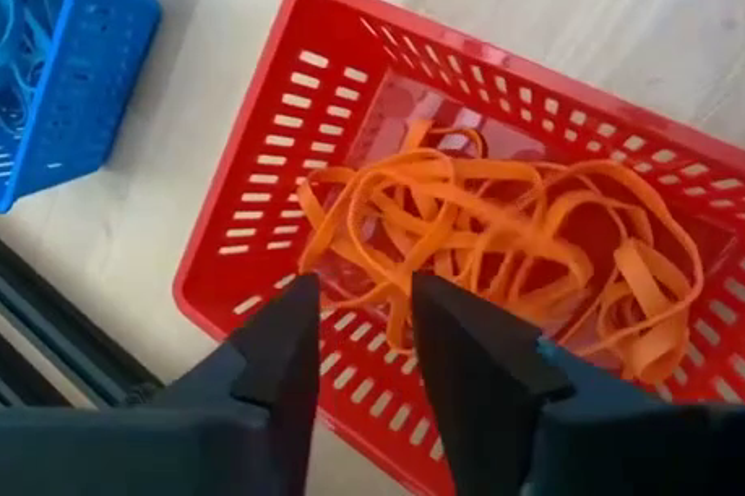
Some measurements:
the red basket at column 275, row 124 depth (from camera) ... 16.8cm
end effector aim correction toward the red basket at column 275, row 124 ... Left by 2.2cm and up by 2.4cm
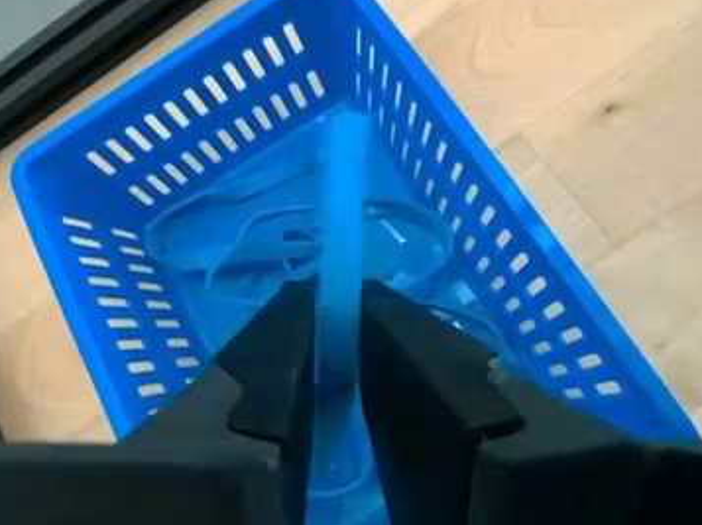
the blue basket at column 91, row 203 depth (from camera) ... 20.3cm
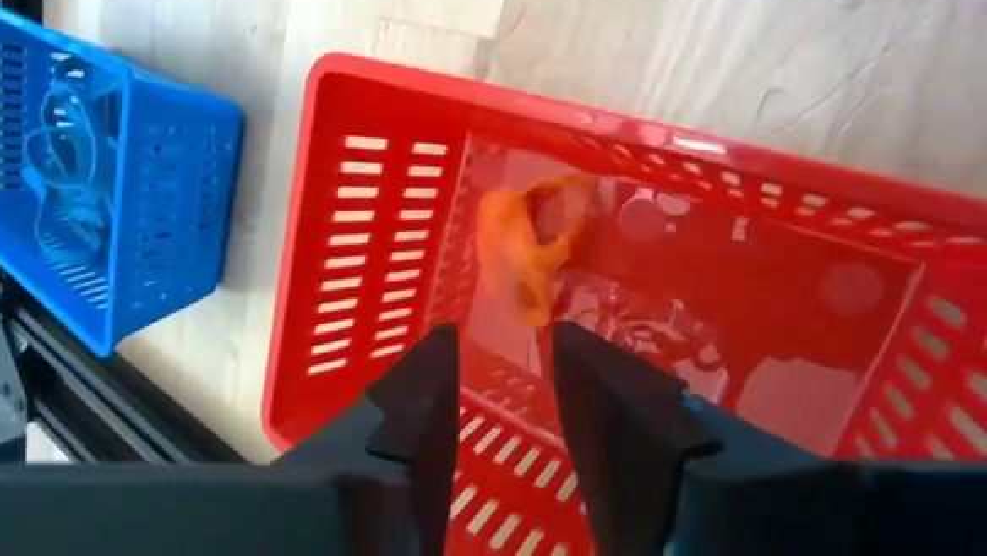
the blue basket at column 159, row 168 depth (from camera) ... 20.2cm
